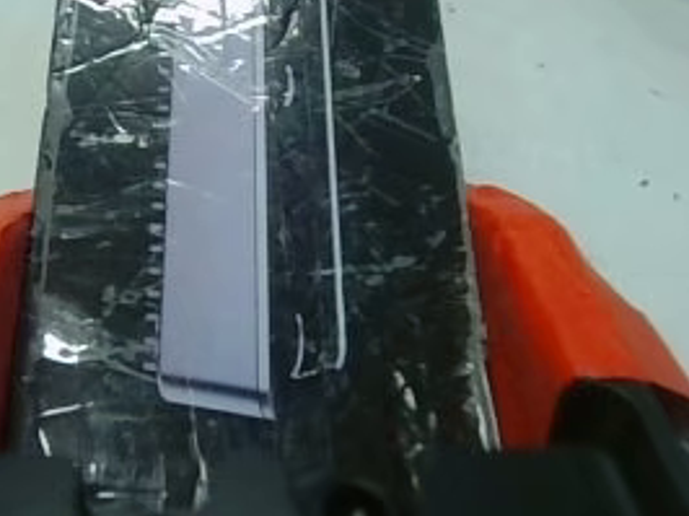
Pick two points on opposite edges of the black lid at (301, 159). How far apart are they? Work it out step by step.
Physical size ≈ 5.8 cm
Edge pixels: (40, 159), (457, 159)
Apparent size = 457 − 40 = 417 px
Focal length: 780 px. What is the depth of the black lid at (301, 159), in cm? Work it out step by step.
Distance = focal length × physical size / apparent size = 780 × 5.8 / 417 = 10.8 cm
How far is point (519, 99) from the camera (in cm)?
21.0
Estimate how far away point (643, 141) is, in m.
0.21
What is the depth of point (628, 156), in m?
0.20
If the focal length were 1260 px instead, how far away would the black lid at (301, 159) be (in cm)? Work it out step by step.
Distance = focal length × physical size / apparent size = 1260 × 5.8 / 417 = 17.5 cm
